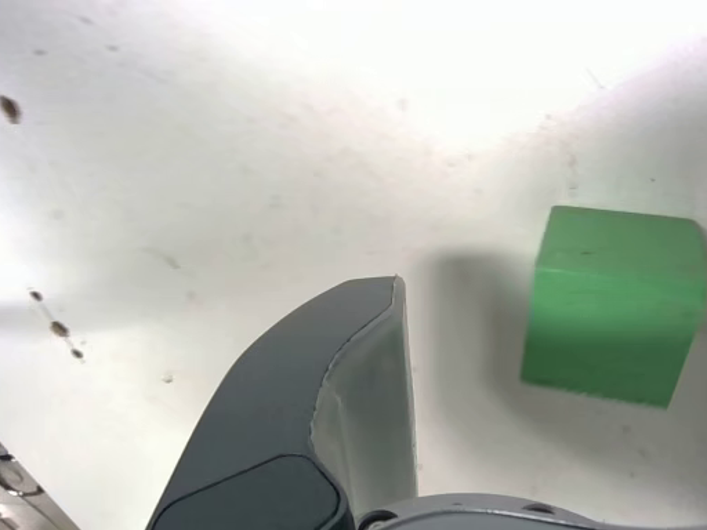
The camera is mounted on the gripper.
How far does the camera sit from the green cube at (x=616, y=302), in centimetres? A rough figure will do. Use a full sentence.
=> The distance between the lens and the green cube at (x=616, y=302) is 14 centimetres.
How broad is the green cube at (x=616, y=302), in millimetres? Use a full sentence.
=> The true width of the green cube at (x=616, y=302) is 41 millimetres.
